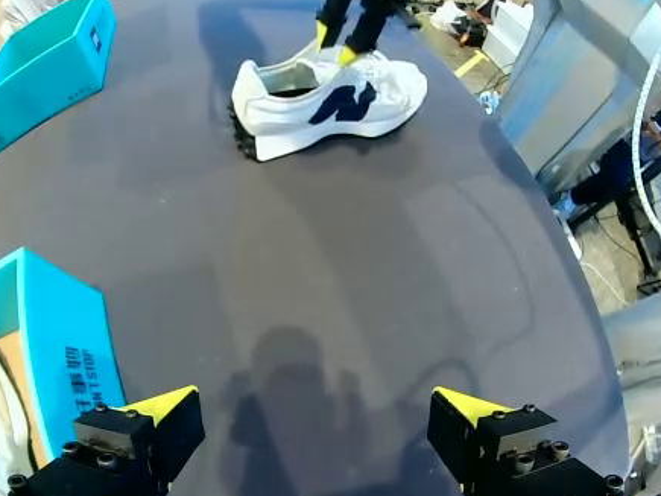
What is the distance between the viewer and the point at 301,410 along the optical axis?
0.29 metres

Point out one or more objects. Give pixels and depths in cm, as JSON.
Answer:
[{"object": "rectangular teal cardboard shoebox", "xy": [63, 340], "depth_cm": 19.8}]

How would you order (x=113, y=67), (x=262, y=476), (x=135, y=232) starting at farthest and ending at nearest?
(x=113, y=67)
(x=135, y=232)
(x=262, y=476)

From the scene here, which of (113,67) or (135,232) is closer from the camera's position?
(135,232)

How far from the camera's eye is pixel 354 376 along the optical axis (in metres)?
0.31

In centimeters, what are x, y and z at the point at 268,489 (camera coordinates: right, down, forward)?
(-6.0, 24.0, 25.1)

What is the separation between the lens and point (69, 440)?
14.8 centimetres

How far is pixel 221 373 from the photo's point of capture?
293 mm

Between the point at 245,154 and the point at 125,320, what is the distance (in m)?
0.25

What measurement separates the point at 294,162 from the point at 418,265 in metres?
0.20

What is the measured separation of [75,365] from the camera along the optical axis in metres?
0.20

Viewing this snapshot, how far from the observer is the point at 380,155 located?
1.376 ft

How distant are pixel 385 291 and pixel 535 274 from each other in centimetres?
22.7

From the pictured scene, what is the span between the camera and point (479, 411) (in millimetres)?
81

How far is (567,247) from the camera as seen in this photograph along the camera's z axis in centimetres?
40.6

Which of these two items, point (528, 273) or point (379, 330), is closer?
point (379, 330)

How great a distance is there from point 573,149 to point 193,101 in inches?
34.47

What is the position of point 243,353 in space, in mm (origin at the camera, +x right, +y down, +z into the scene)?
(-87, 106, 304)
